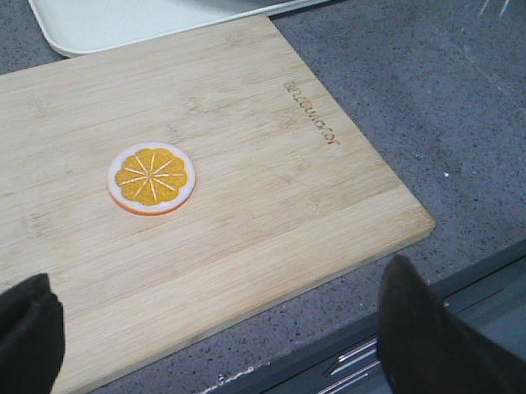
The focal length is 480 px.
Question: Width across the thin orange slice seen at (x=151, y=174), please. [cm]
Answer: Roughly 5.6 cm

Question: In terms of distance to the camera, which is greater: the wooden cutting board seen at (x=297, y=203) or the white tray seen at (x=79, y=22)?
Answer: The white tray

Question: What depth does the camera see the thin orange slice seen at (x=151, y=174) at (cm)?
Answer: Roughly 31.7 cm

